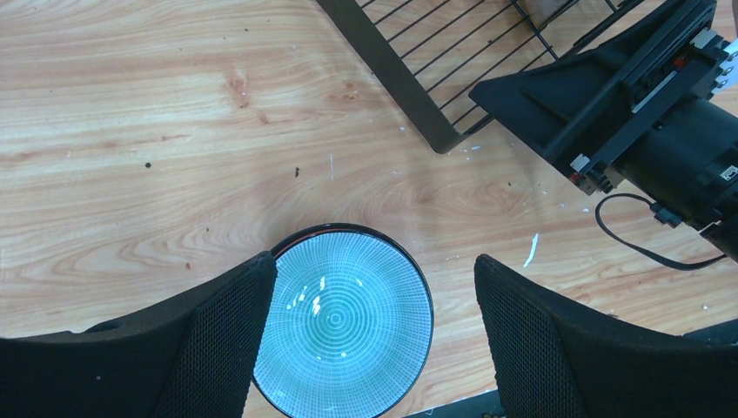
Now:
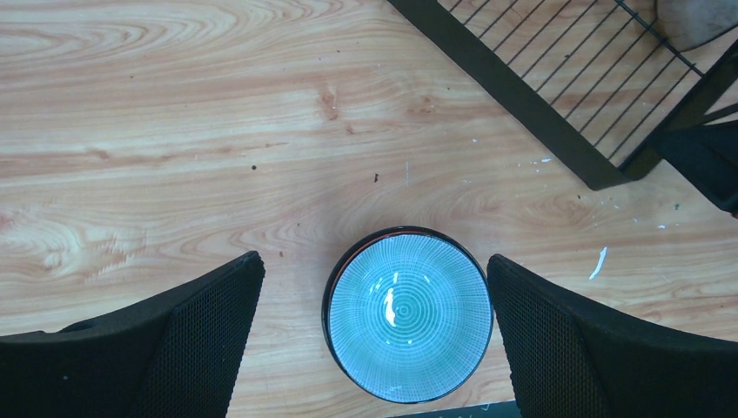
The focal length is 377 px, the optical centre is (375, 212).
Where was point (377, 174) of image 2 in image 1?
[298, 168]
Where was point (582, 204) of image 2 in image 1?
[513, 191]
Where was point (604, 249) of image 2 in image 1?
[535, 236]
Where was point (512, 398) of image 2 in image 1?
[456, 399]
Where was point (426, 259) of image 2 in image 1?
[356, 259]
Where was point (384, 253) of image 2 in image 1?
[308, 256]
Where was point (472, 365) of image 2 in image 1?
[414, 373]
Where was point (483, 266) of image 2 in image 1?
[419, 262]
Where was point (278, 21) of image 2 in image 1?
out of view
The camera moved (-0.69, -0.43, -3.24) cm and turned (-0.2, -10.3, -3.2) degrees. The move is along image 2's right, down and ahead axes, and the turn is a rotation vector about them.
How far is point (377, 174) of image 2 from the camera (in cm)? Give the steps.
Same point in image 1: (298, 168)
Lens distortion: small
With the camera's turn undone = (298, 168) rotated by (0.2, 10.3, 3.2) degrees = (369, 165)
Parallax in y = 165 - 174 = -9 px, too small to triangulate
Depth by eye: about 34.5 cm
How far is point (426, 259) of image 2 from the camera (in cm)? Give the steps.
Same point in image 1: (356, 259)
Lens distortion: small
With the camera's turn undone = (356, 259) rotated by (0.2, 10.3, 3.2) degrees = (421, 259)
Parallax in x = 421 - 426 = -5 px, too small to triangulate
Depth by eye: about 26.8 cm
